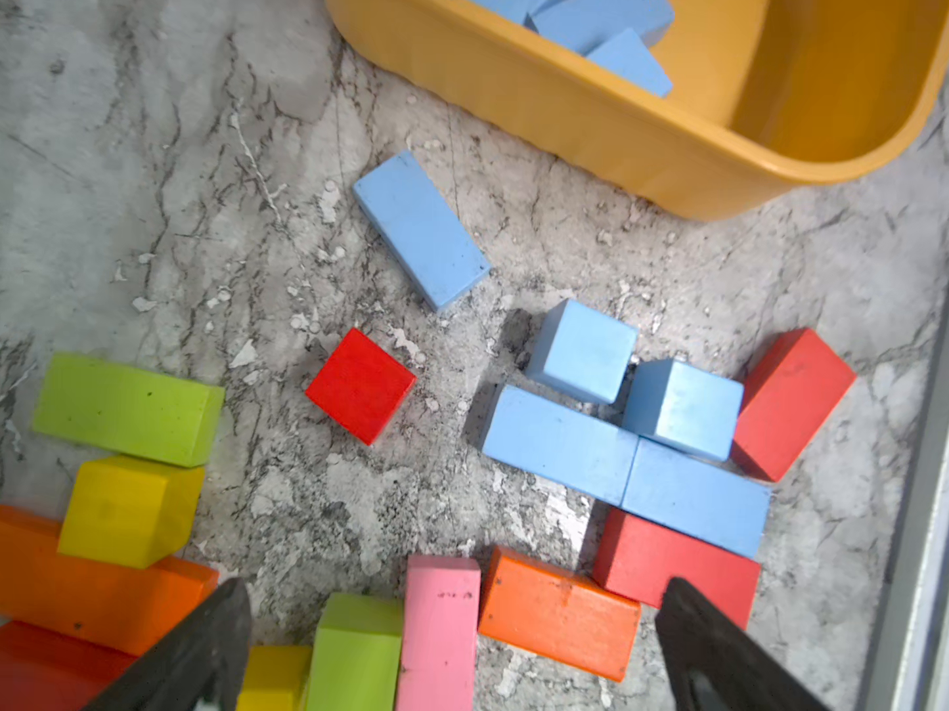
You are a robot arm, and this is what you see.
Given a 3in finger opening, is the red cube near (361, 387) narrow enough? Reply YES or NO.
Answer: YES
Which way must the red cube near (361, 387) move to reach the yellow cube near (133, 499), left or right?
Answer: left
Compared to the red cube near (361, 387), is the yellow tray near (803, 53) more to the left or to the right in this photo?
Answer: right
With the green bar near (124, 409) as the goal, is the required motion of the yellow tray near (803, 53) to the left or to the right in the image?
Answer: left
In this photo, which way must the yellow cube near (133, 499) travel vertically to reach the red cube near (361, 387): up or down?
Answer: up
